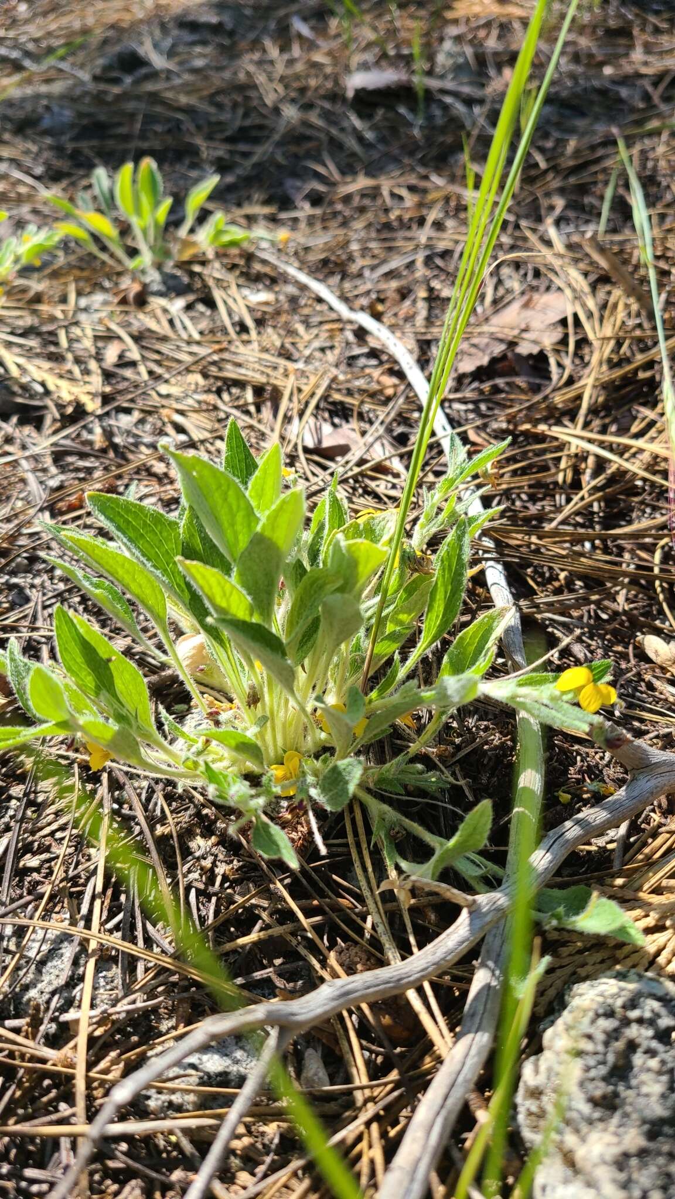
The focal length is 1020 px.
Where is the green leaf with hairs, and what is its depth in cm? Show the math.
Location: (446, 588)
Edges: (418, 660), (464, 519)
Size in pixels = sqrt((464 - 418)**2 + (660 - 519)**2) = 148 px
Real size ~ 3.3 cm
Depth = focal length * real size / size in pixels = 1020 * 3.3 / 148 = 22.7 cm
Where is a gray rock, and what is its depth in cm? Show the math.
Location: (204, 1073)
Edges: (148, 1110), (252, 1048)
Size in pixels = sqrt((252 - 148)**2 + (1110 - 1048)**2) = 121 px
Real size ~ 2.5 cm
Depth = focal length * real size / size in pixels = 1020 * 2.5 / 121 = 21.1 cm
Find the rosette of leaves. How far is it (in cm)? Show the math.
Location: (142, 217)
Edges: (48, 198), (262, 234)
Size in pixels = sqrt((262 - 48)**2 + (234 - 198)**2) = 217 px
Real size ~ 9.5 cm
Depth = focal length * real size / size in pixels = 1020 * 9.5 / 217 = 44.7 cm
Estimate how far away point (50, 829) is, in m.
0.245
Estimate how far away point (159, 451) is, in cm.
35.2
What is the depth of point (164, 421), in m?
0.363
